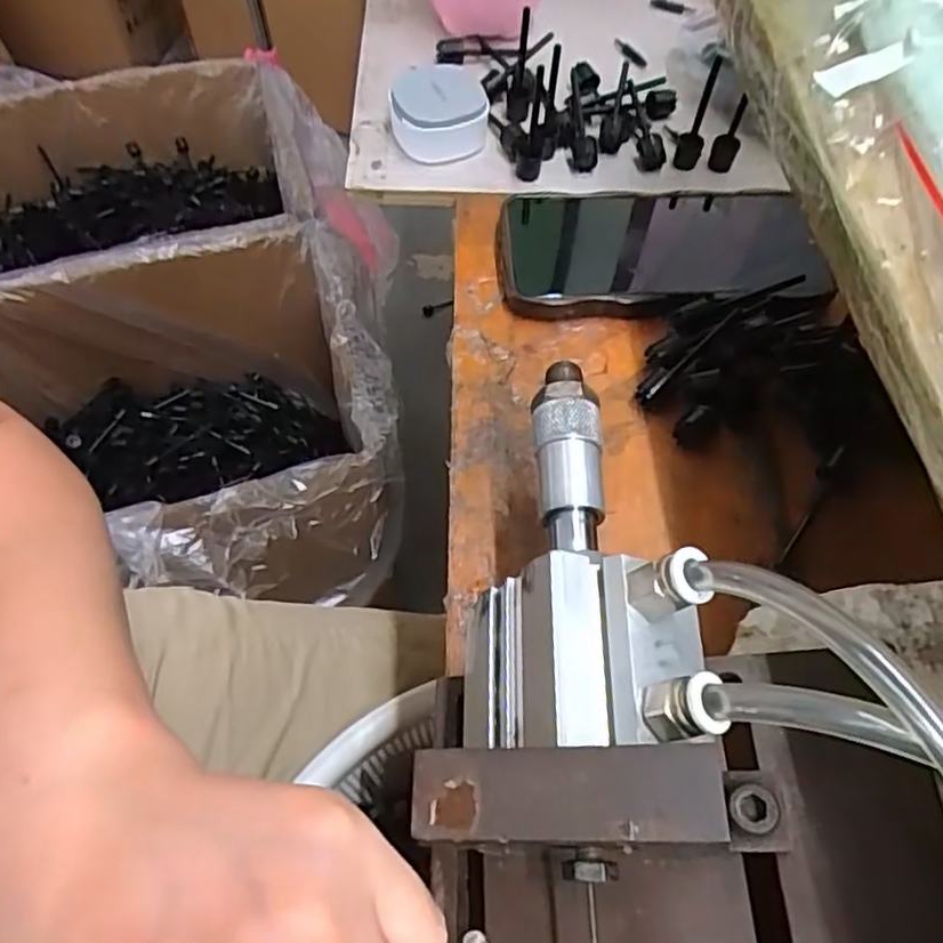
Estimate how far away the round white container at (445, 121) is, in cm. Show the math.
Opposite edges: (439, 64), (439, 165)
Real span ~ 5.9 cm
Apparent span = 165 - 64 = 101 px
Focal length ~ 710 px
Depth = focal length * real span / apparent span = 710 * 5.9 / 101 = 41.5 cm
